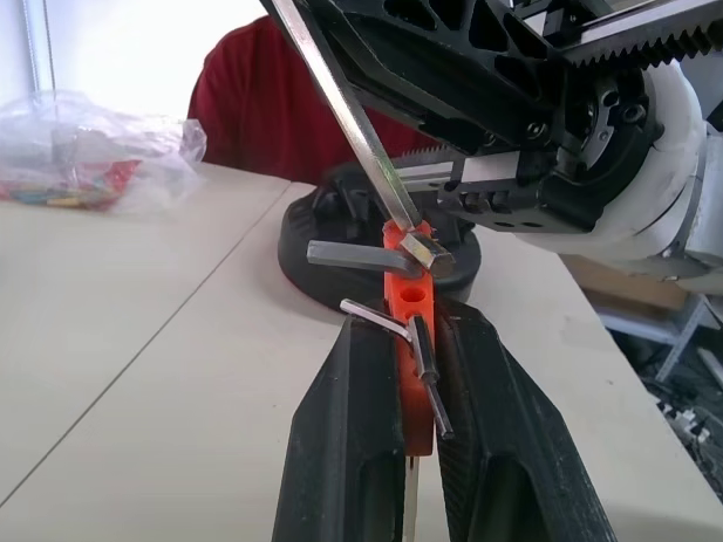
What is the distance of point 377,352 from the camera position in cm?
7.2

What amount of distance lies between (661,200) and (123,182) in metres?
0.508

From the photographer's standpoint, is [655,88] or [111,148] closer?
[655,88]

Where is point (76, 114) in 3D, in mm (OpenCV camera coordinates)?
(-314, -174, 510)

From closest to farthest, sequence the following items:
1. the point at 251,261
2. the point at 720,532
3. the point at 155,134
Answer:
the point at 720,532, the point at 251,261, the point at 155,134

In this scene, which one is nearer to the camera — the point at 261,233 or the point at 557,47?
the point at 557,47

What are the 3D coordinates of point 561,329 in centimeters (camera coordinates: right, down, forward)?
(19.5, 5.7, 44.6)

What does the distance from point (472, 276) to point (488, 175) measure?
12.53 inches

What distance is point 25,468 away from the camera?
8.68 inches

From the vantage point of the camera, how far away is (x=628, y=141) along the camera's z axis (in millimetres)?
113

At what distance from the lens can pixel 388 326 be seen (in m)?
0.076

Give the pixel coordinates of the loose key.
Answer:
[353,122]

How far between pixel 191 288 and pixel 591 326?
1.256ft

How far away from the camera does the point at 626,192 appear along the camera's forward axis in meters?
0.124

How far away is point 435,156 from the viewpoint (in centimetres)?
14.1

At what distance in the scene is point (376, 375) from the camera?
67 millimetres

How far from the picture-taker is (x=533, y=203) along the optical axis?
0.110 m
